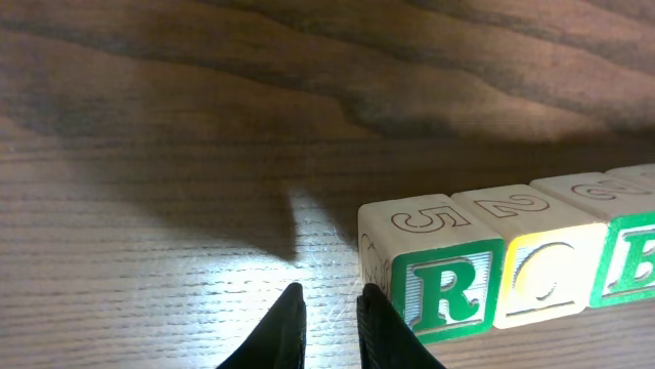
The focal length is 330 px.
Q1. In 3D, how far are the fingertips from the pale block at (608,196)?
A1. 9.1cm.

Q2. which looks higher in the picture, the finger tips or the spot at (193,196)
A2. The spot at (193,196).

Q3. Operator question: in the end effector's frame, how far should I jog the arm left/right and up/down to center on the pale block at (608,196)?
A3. 8.5cm right / 2.5cm up.

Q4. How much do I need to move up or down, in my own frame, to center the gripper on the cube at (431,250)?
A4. 2.3cm up.

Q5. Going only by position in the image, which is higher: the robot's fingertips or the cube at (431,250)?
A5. The cube at (431,250).

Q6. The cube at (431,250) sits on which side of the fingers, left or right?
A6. Right.

